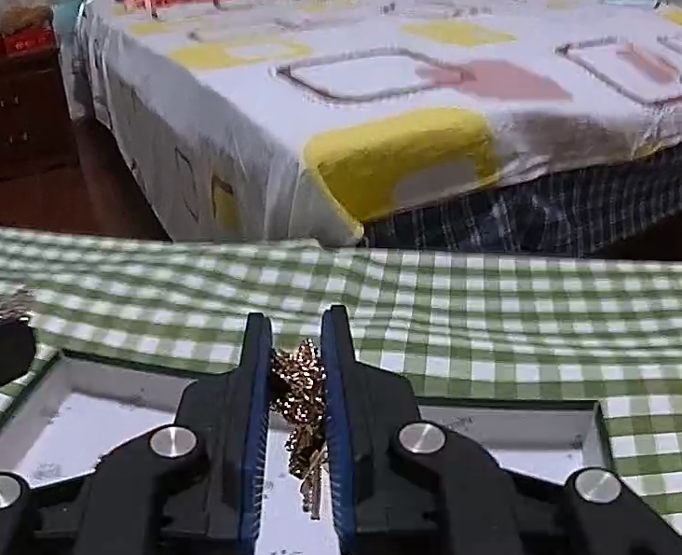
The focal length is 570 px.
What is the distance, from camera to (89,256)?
0.545 meters

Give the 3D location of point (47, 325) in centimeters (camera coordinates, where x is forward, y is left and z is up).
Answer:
(41.1, 23.0, -4.4)

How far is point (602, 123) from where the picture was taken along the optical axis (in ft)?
2.265

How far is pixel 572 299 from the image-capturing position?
451mm

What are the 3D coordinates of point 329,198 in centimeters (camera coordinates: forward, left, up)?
(52.2, 1.1, 7.2)

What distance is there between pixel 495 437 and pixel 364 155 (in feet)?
1.039

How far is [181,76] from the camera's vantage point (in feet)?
2.701

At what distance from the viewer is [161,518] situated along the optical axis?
0.069m

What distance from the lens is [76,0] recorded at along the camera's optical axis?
6.457 ft

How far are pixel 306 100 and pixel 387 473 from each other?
0.614 m

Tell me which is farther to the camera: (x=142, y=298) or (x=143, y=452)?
(x=142, y=298)

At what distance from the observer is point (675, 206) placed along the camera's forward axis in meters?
0.899

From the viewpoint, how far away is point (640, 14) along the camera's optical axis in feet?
3.969

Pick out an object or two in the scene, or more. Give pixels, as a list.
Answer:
- gold chain (304, 423)

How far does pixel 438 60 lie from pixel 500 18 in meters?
0.459

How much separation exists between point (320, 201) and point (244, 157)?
0.151 metres

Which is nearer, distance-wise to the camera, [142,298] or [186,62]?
[142,298]

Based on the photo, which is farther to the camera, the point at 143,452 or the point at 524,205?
the point at 524,205
